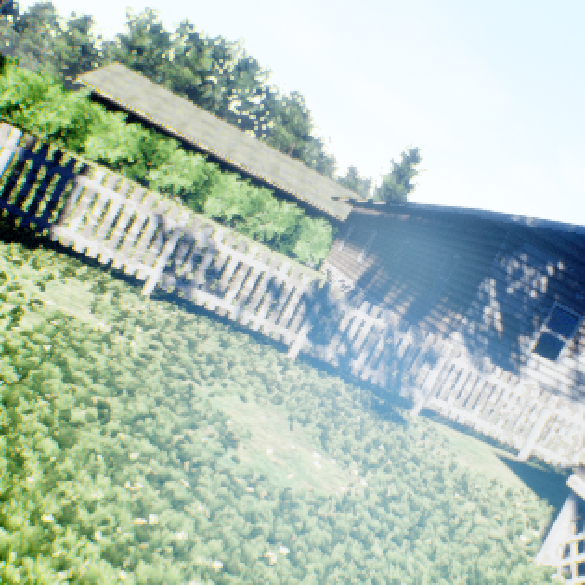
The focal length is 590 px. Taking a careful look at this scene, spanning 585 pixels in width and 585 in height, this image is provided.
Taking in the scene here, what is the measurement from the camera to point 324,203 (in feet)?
125

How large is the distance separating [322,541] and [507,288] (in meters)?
11.4

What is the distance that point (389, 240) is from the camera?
23822mm

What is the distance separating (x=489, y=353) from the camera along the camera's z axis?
47.9 ft

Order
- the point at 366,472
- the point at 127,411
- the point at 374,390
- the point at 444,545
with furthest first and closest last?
1. the point at 374,390
2. the point at 366,472
3. the point at 444,545
4. the point at 127,411

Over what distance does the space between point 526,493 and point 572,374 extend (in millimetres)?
7479

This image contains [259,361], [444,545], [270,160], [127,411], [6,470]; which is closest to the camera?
[6,470]

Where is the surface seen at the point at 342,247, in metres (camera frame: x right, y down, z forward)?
(2.92, -2.38, 32.16)

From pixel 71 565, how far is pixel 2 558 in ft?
1.05

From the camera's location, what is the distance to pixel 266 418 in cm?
675

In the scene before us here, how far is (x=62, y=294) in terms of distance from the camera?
25.8ft

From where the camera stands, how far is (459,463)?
8.65m

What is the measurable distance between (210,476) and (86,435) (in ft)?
3.07

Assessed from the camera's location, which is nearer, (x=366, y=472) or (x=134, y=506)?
(x=134, y=506)

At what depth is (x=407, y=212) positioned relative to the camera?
857 inches

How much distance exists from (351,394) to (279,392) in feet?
7.31

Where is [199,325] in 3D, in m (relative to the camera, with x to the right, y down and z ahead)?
(-1.28, 0.50, 9.18)

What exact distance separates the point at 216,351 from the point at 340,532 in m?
3.85

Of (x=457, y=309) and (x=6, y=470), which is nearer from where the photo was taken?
(x=6, y=470)

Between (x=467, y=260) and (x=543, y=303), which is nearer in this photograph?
(x=543, y=303)

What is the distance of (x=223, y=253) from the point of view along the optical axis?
9.76 meters

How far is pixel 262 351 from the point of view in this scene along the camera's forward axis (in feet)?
31.2

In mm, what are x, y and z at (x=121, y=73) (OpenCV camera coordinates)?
(-10169, -13621, 39740)
